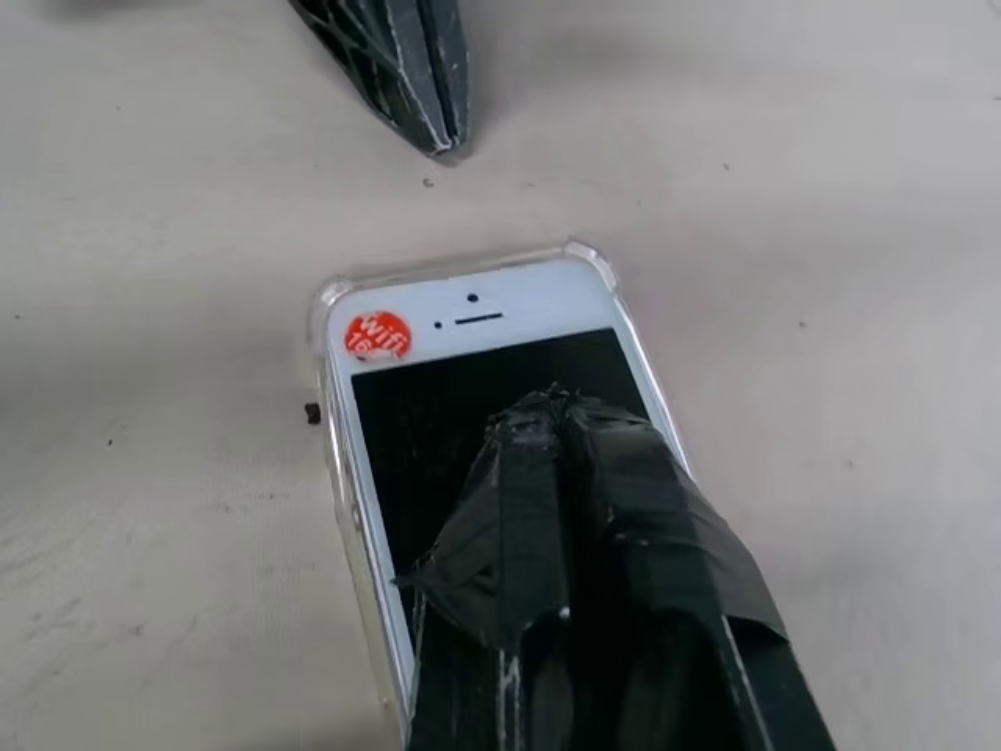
What's the camera depth reading for the round red-orange sticker, in cm? No need to be exact. Reply in plain English. 10cm or so.
The round red-orange sticker — real length, in cm? No need to be exact. Reply in plain English. Roughly 1cm at its longest.
How far is the white smartphone from me, looking through this camera, in cm? No need to be exact. Reply in plain English. Depth: 10cm.
Straight-line distance, the round red-orange sticker at <377, 335> to the white smartphone at <432, 355>, in cm? No need to be exact. Reply in plain English. Close to 1cm.
